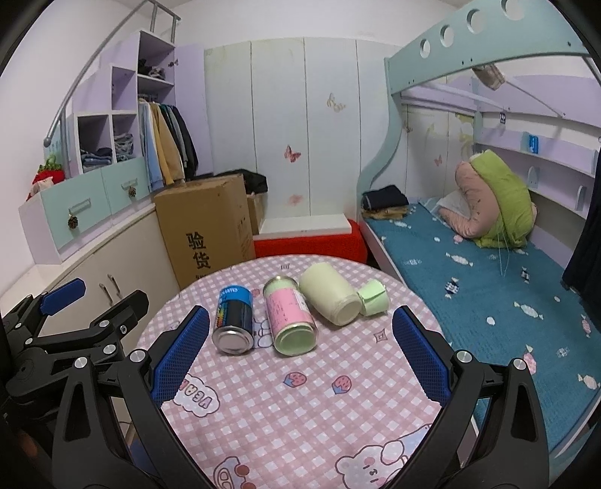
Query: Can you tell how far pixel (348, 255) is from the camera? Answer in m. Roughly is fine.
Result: 1.55 m
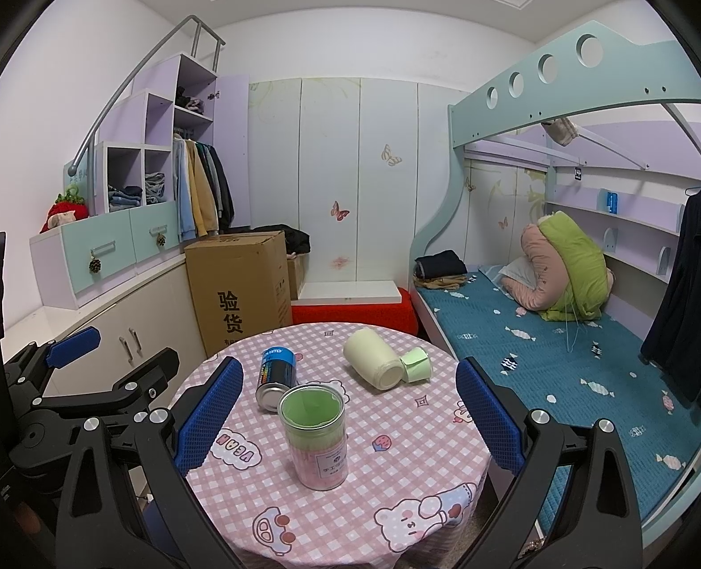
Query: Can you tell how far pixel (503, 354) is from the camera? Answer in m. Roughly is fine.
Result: 0.97 m
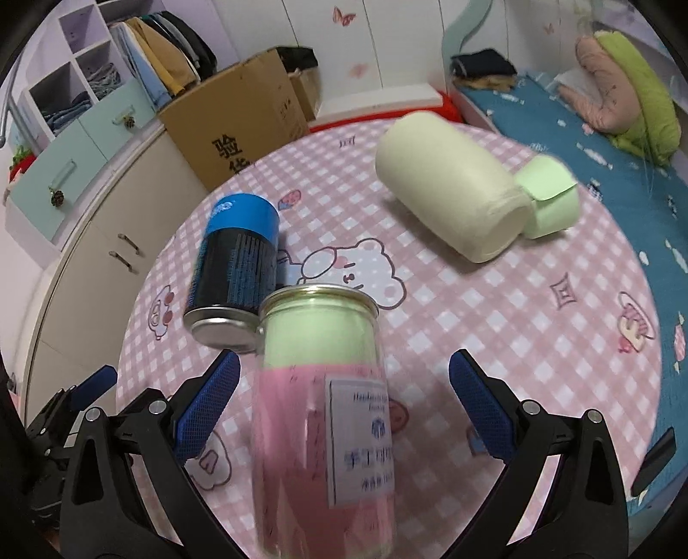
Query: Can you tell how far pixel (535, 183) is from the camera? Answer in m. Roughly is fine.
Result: 0.14 m
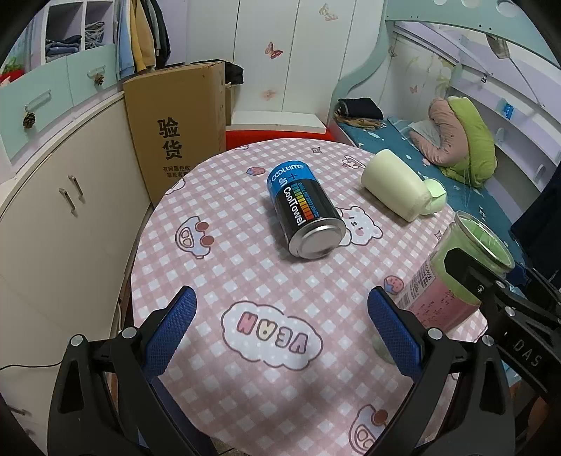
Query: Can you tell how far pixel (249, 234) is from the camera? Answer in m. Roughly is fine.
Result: 0.27 m
